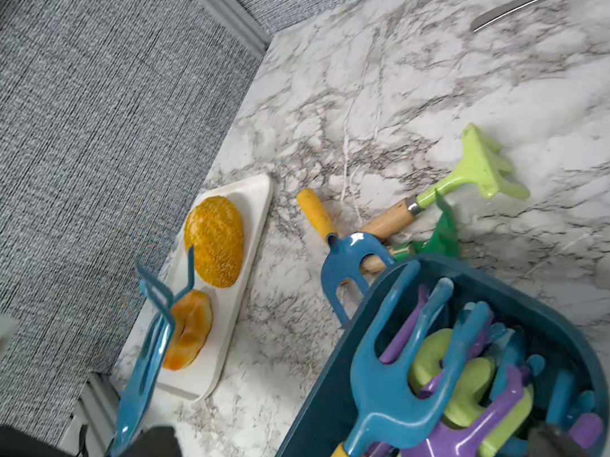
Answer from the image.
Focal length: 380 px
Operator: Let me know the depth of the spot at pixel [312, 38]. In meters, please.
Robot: ~0.72 meters
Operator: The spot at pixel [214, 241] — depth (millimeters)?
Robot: ~546 millimeters
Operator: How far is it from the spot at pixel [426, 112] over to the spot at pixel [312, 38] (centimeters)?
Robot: ~38 centimeters
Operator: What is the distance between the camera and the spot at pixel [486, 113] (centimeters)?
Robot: ~36 centimeters
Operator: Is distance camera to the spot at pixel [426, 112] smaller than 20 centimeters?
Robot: No
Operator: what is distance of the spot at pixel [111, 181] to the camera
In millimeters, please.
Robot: ~781 millimeters
